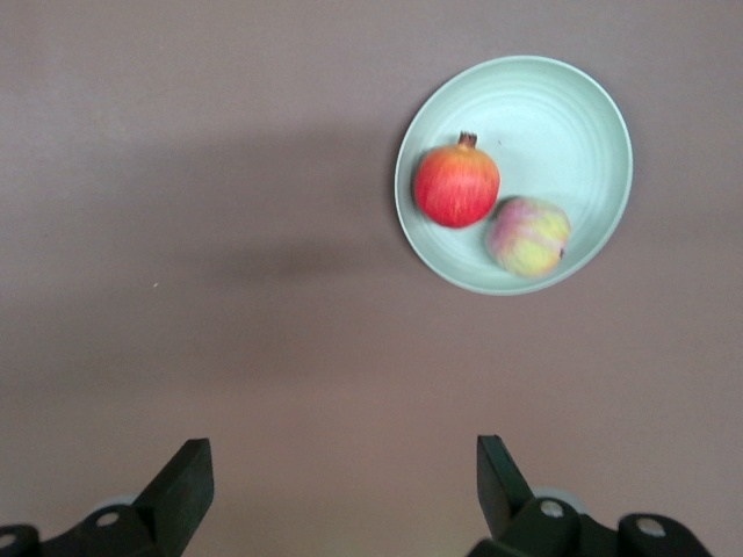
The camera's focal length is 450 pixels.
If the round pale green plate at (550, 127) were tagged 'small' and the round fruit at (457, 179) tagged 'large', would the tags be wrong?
yes

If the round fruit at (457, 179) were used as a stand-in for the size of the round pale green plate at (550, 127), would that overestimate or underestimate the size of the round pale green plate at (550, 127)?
underestimate

